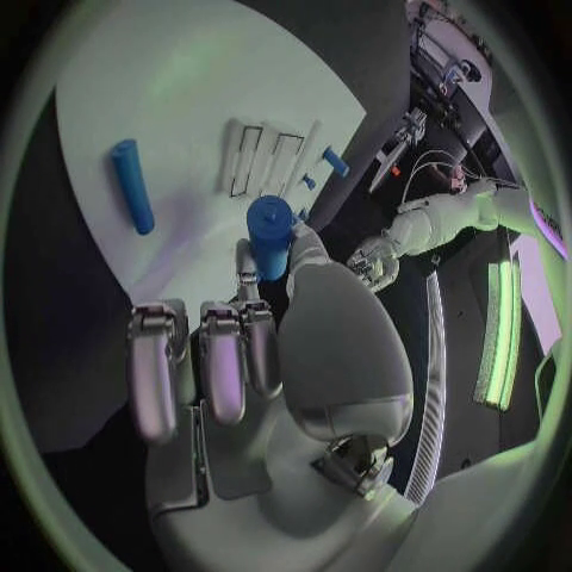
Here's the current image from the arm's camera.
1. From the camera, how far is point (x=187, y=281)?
19.2 centimetres
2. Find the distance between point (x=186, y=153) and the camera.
8.6 centimetres
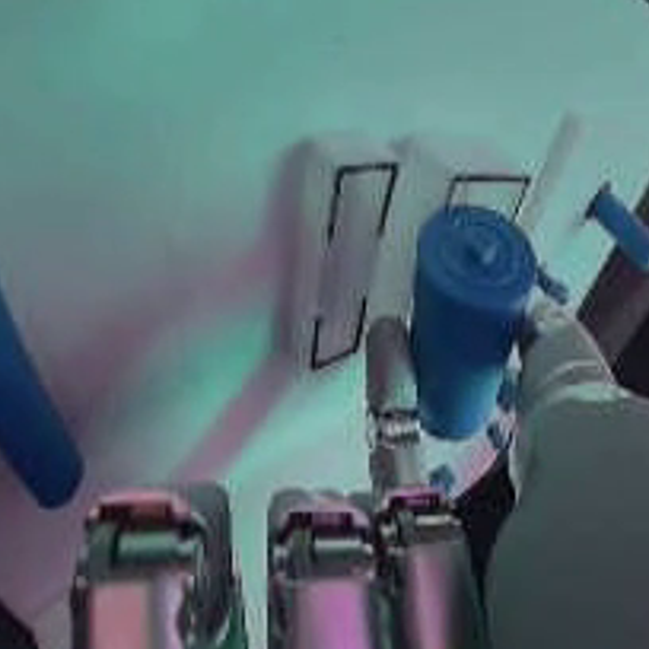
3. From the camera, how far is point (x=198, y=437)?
14.3 centimetres
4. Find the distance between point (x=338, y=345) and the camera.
14.0 centimetres
